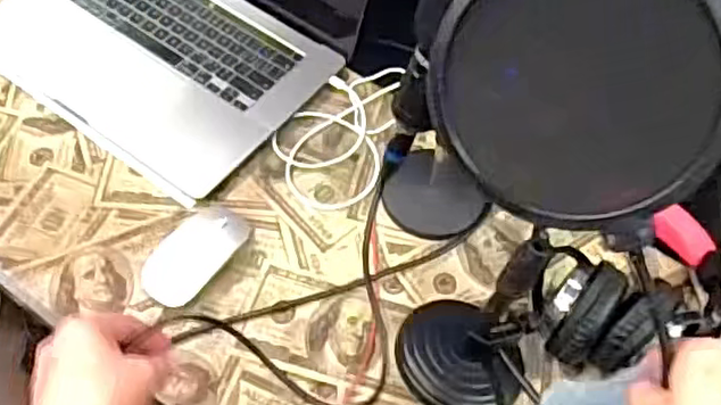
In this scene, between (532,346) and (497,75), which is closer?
(532,346)

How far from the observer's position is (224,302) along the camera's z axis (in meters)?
0.685

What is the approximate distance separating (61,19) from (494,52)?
0.493 metres

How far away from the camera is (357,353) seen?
66.5cm

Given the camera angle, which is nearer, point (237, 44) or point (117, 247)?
point (117, 247)

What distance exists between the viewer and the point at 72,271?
27.31 inches

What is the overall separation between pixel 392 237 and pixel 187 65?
1.000 feet

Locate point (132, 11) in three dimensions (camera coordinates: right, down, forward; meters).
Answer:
(-0.265, -0.221, 0.861)

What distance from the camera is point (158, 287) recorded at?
686 mm

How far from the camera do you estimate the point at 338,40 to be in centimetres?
87.3

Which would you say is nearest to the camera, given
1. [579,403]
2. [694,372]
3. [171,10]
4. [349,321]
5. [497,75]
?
[694,372]

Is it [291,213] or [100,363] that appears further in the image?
[291,213]

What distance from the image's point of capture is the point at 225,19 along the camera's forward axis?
34.19 inches

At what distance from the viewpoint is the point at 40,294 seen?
2.225 ft

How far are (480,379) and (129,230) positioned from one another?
362 mm

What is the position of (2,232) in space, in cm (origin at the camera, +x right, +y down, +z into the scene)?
(-34.1, 2.9, 70.8)

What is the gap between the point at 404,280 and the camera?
71.2 centimetres

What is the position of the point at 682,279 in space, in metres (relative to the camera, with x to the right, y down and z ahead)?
(0.316, 0.075, 0.727)

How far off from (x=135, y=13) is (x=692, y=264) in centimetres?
66.0

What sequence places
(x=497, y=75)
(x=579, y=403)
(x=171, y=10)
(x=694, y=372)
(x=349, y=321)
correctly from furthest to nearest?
1. (x=171, y=10)
2. (x=497, y=75)
3. (x=349, y=321)
4. (x=579, y=403)
5. (x=694, y=372)

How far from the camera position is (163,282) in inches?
27.00

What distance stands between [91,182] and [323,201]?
0.769 feet

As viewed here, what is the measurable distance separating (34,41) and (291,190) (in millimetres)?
351
